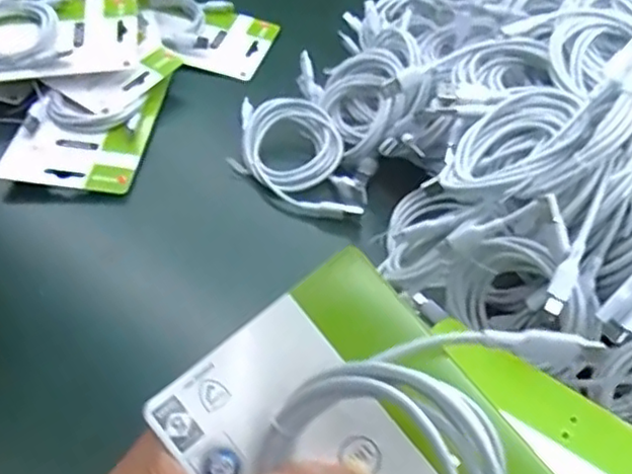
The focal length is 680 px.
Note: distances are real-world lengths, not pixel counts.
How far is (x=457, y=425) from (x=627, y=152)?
21.9 cm

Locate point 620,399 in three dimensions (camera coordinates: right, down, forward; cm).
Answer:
(17.1, 9.1, 38.6)

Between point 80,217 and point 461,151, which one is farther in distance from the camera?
point 80,217

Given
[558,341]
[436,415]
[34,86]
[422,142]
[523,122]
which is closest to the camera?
[436,415]

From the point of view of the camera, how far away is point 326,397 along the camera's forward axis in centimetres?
22.4

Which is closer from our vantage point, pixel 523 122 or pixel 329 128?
pixel 523 122

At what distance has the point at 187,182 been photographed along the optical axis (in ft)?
1.754

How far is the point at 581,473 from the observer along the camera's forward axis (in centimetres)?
32.2

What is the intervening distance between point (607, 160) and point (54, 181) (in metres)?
0.380

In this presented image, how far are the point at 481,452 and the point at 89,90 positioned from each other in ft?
1.537

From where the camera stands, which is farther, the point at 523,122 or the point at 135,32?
the point at 135,32

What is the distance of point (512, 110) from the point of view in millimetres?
433

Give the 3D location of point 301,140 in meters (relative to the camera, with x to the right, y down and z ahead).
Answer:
(-0.013, -0.083, 0.581)

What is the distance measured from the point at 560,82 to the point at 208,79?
319mm

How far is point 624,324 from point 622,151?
0.091 m

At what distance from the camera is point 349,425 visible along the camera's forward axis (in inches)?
9.59

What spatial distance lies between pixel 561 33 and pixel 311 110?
0.197 meters

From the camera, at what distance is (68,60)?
21.87 inches

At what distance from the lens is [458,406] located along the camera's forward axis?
0.213 m

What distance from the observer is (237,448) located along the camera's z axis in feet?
0.776

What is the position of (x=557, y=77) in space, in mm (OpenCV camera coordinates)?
(156, -103, 444)

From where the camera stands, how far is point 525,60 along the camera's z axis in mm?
505

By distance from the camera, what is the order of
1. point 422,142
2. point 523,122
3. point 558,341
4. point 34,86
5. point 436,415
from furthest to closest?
1. point 34,86
2. point 422,142
3. point 523,122
4. point 558,341
5. point 436,415
